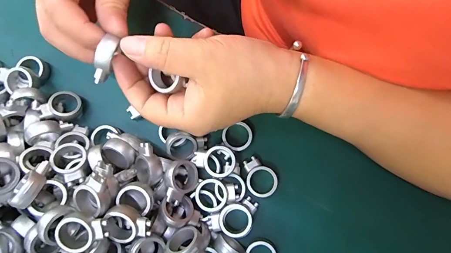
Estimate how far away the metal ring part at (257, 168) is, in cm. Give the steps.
Endpoints: (255, 157), (256, 196)
Actual span ≈ 3.3 cm
Span in the image = √((256 − 255)² + (196 − 157)²) = 39 px
Focal length ≈ 280 px
Depth = focal length × actual span / span in the image = 280 × 3.3 / 39 = 23.7 cm
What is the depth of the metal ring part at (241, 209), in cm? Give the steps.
Endpoints: (235, 203), (235, 238)
Actual span ≈ 2.8 cm
Span in the image = 238 − 203 = 35 px
Depth = focal length × actual span / span in the image = 280 × 2.8 / 35 = 22.4 cm
